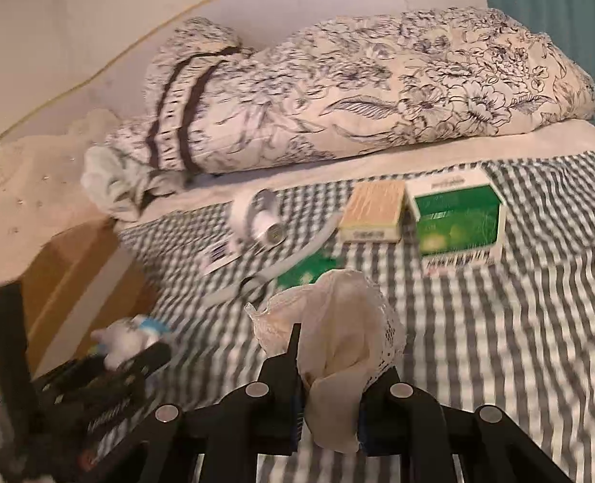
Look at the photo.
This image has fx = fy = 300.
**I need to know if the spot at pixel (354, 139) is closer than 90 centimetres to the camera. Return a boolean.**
true

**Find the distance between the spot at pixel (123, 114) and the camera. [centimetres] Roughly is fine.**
143

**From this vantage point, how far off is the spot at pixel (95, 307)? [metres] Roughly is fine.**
0.29

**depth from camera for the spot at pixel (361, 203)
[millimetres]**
373

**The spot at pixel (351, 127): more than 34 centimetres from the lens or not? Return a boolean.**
true

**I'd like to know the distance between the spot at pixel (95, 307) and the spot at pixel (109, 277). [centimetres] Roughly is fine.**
5

